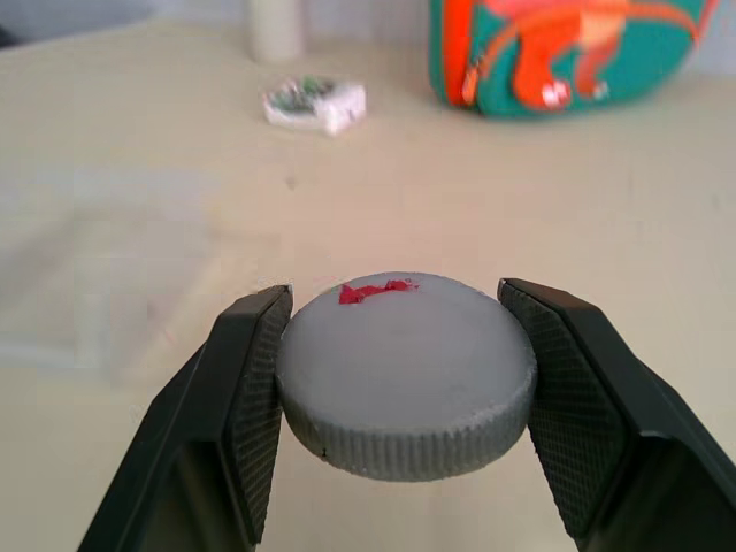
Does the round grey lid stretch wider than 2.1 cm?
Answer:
yes
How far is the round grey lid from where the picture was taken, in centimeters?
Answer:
7.4 cm
